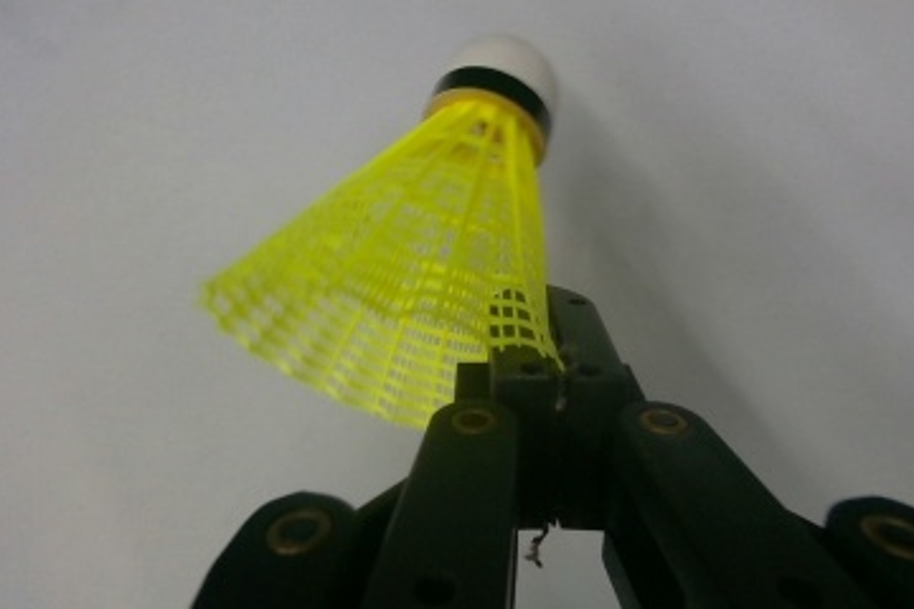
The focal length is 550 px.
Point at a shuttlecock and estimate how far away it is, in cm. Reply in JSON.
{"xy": [412, 285], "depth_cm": 8.3}
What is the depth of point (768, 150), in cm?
16.5
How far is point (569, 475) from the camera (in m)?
0.078
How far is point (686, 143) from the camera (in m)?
0.169
